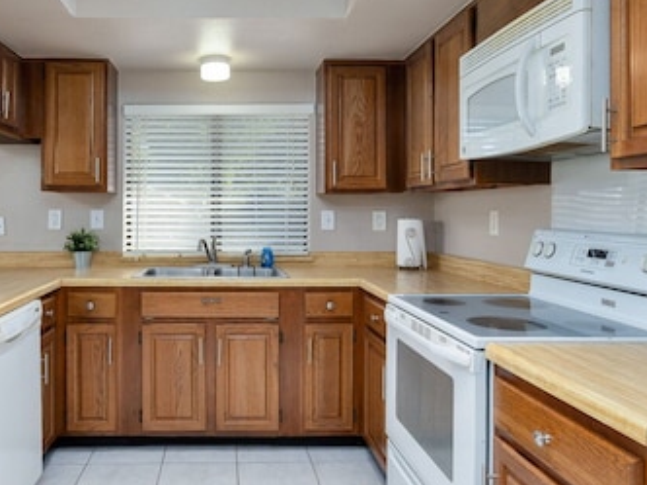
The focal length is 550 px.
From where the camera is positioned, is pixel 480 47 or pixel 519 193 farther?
pixel 519 193

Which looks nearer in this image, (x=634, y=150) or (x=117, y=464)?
(x=634, y=150)

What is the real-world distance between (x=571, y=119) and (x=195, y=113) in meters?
2.26

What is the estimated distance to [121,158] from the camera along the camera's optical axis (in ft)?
10.6

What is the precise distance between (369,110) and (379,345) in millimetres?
1341

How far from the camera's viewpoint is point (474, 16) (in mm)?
2349

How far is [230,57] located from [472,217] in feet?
5.18

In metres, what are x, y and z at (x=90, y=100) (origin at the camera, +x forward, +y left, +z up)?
(2.89, 1.32, 0.80)

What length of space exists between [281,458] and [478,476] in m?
1.41

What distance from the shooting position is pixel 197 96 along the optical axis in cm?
328

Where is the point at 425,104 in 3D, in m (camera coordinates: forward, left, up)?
(2.86, -0.49, 0.70)

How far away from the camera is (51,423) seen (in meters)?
2.53

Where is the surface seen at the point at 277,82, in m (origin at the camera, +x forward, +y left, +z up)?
(3.37, 0.30, 1.00)

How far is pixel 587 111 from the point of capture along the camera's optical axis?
1.56m

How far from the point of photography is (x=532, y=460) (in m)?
1.41

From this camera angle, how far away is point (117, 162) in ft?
10.5

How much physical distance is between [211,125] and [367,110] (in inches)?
37.4

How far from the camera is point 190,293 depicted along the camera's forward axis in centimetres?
275

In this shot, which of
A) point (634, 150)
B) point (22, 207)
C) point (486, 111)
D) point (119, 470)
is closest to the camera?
point (634, 150)

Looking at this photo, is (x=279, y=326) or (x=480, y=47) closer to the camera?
(x=480, y=47)

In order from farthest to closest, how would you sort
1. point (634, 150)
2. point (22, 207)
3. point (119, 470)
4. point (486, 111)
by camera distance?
1. point (22, 207)
2. point (119, 470)
3. point (486, 111)
4. point (634, 150)

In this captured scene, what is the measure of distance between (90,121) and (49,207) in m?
0.63

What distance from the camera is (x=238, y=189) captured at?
11.1ft
